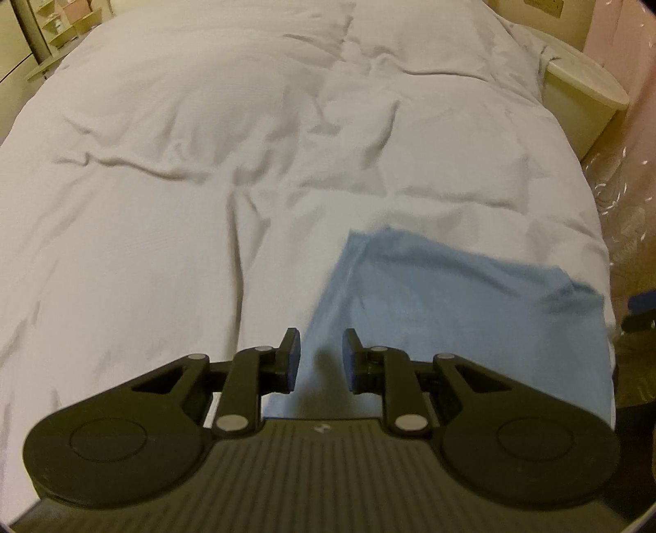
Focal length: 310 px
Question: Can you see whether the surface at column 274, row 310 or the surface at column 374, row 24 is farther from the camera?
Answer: the surface at column 374, row 24

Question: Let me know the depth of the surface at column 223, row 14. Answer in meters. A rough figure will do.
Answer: 0.37 m

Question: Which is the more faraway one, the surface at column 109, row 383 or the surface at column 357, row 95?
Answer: the surface at column 357, row 95

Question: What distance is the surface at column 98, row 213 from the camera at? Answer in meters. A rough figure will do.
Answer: 0.27 m

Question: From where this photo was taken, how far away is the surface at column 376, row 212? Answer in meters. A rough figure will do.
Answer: 0.24 m

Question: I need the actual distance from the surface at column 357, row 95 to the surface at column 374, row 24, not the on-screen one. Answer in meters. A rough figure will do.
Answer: 0.26 m

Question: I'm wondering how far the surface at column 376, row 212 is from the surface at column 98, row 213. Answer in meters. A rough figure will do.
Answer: 0.30 m

